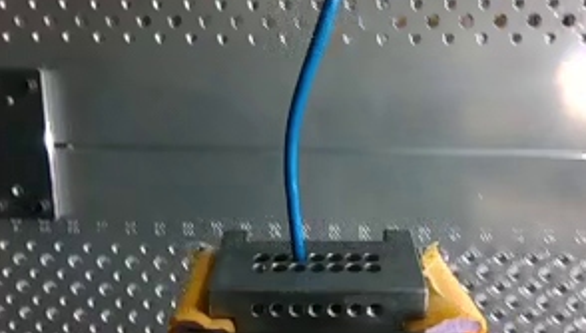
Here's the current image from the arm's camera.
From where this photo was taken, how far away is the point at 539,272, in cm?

~39.2cm

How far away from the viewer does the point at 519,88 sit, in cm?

~37.1cm

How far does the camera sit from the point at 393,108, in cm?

~38.1cm

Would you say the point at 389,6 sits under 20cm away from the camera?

No

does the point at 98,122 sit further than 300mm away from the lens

Yes

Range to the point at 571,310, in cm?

~39.5cm

